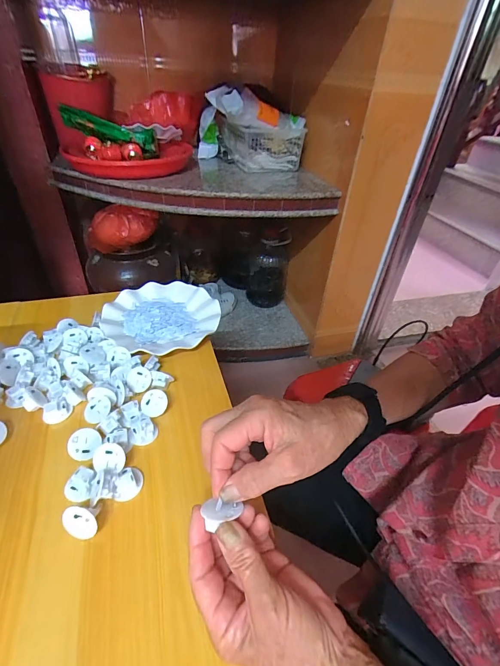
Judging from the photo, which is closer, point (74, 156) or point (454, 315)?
point (74, 156)

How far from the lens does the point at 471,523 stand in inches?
11.01

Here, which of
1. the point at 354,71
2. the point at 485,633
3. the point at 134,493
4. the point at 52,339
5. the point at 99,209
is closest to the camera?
the point at 485,633

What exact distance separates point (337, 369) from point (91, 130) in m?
0.926

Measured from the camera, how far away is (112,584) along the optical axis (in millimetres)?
278

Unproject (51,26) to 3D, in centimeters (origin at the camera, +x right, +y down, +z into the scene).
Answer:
(-58.8, -91.0, 98.6)

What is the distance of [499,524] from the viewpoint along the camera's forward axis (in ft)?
0.877

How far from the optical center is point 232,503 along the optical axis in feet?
0.856

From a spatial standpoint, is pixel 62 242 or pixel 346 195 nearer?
pixel 346 195

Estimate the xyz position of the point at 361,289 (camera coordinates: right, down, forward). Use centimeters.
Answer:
(37.8, -14.6, 112.7)

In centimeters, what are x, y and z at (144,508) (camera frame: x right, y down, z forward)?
(-10.4, 17.2, 32.6)

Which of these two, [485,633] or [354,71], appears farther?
[354,71]

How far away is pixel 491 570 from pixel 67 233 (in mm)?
1320

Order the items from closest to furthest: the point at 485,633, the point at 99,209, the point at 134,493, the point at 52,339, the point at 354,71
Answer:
1. the point at 485,633
2. the point at 134,493
3. the point at 52,339
4. the point at 354,71
5. the point at 99,209

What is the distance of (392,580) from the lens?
34.8 centimetres

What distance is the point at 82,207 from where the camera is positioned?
1.084m

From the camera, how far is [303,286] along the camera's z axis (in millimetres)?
1231

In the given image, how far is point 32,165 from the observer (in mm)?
965

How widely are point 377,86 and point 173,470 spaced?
2.701 ft

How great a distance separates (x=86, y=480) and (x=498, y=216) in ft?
7.352

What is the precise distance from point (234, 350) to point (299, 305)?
0.316 meters

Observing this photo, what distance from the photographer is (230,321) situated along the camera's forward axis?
4.256 feet

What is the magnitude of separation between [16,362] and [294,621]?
0.432 meters
